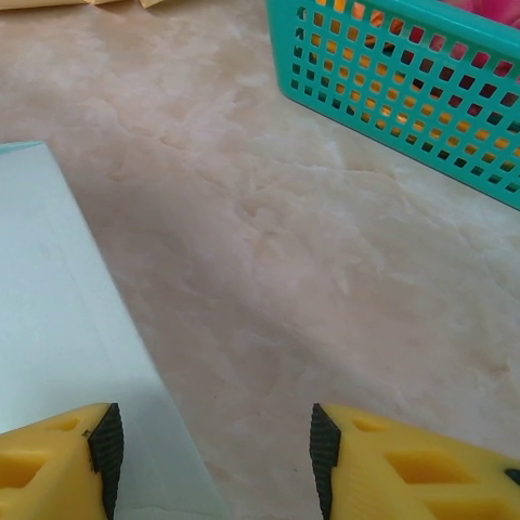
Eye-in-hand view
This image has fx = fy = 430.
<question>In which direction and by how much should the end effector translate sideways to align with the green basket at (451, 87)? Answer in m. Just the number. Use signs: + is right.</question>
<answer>0.121</answer>
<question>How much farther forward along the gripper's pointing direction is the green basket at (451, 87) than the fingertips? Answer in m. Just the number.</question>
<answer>0.164</answer>
